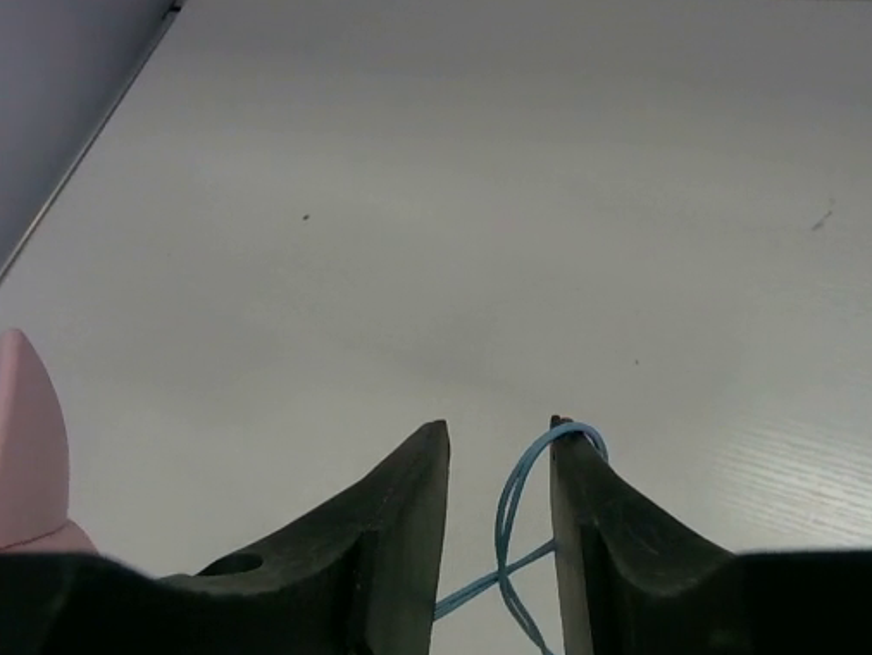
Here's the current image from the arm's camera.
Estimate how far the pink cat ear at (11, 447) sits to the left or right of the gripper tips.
Left by 0.107 metres.
